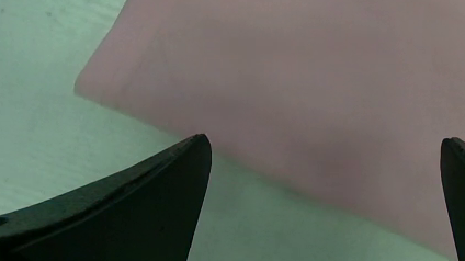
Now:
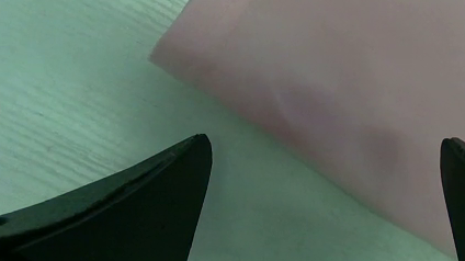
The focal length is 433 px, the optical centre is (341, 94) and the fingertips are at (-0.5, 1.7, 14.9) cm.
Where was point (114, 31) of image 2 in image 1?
[45, 75]
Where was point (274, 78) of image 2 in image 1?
[192, 95]
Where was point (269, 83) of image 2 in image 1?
[187, 100]
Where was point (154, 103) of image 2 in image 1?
[90, 132]
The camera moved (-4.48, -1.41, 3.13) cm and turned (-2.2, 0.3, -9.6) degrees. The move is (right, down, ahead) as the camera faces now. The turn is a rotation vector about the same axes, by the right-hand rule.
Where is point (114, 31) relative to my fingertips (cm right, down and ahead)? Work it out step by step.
Same point in image 1: (45, 75)
Lens distortion: small
Without the rotation = (45, 75) rotated by (2.2, -0.3, 9.6) degrees = (49, 9)
Shift in x = 49 - 114 = -65 px
Pixels from centre = 49 - 341 = -292 px
Depth = (focal length * move right - pixels from centre * move ahead) / shift = (433 * (-4.48) - (-292) * 3.13) / (-65) = (-1939.84 - (-913.96)) / (-65) = -1025.88 / (-65) = 15.8 cm
Right of the camera = (x - centre x) * depth / focal length = (114 - 341) * 15.8 / 433 = -8.3 cm
Down from the camera = (y - centre y) * depth / focal length = (31 - 94) * 15.8 / 433 = -2.3 cm
From the fingertips = (right, down, depth) - fingertips = (-8.3, -2.3, 15.8) - (-0.5, 1.7, 14.9) = (-7.8, -4.0, 0.9) cm
If I closed now, would that point be between the fingertips? no
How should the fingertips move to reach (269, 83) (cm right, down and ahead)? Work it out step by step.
Same point in image 1: (187, 100)
Lens distortion: small
Without the rotation = (187, 100) rotated by (2.2, -0.3, 9.6) degrees = (187, 57)
Shift in x = 187 - 269 = -82 px
Pixels from centre = 187 - 341 = -154 px
Depth = (focal length * move right - pixels from centre * move ahead) / shift = (433 * (-4.48) - (-154) * 3.13) / (-82) = (-1939.84 - (-482.02)) / (-82) = -1457.82 / (-82) = 17.8 cm
Right of the camera = (x - centre x) * depth / focal length = (269 - 341) * 17.8 / 433 = -3.0 cm
Down from the camera = (y - centre y) * depth / focal length = (83 - 94) * 17.8 / 433 = -0.5 cm
From the fingertips = (right, down, depth) - fingertips = (-3.0, -0.5, 17.8) - (-0.5, 1.7, 14.9) = (-2.5, -2.2, 2.9) cm
If I closed now, would that point be between the fingertips? no
